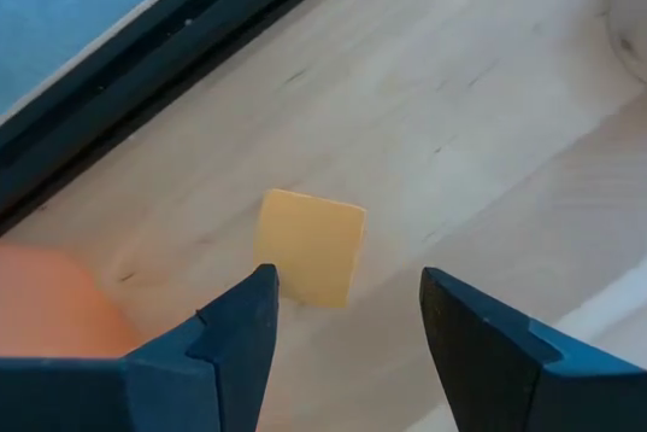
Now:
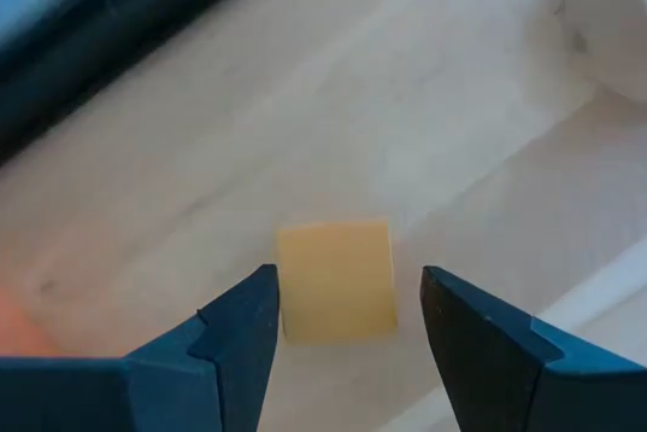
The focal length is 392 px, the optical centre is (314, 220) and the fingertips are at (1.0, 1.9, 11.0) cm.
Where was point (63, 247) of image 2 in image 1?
[141, 238]
